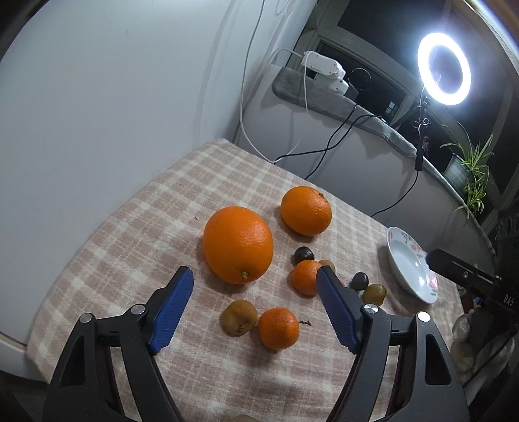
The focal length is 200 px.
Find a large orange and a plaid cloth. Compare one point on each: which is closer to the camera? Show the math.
Large orange: pixel (236, 243), depth ≈ 15.4 cm
Plaid cloth: pixel (217, 377), depth ≈ 11.3 cm
Comparison: 11.3 < 15.4
Closer to the camera: plaid cloth
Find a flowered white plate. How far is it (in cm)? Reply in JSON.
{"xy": [413, 274], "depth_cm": 30.0}
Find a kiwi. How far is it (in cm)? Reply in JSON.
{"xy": [238, 317], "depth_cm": 14.2}
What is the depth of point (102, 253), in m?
0.147
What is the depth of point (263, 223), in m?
0.182
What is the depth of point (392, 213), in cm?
54.3
